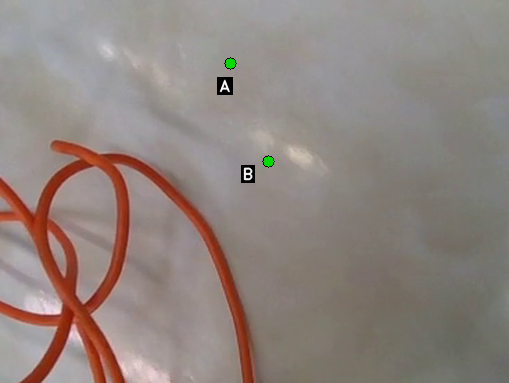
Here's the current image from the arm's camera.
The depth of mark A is 4 inches.
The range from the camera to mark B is 4 inches.
